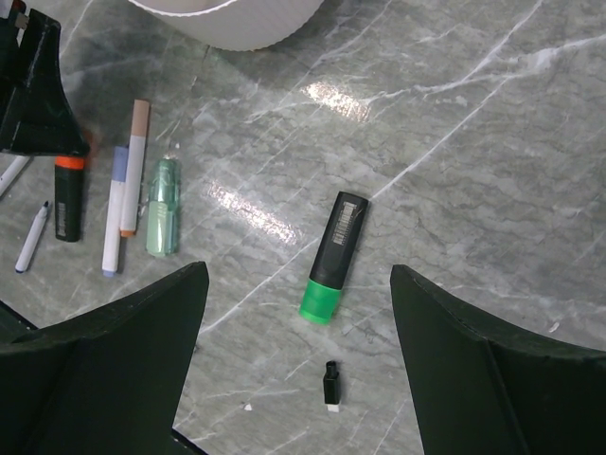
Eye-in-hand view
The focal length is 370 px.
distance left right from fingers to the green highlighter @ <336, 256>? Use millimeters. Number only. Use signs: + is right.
25
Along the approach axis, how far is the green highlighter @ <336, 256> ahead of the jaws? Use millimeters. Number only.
83
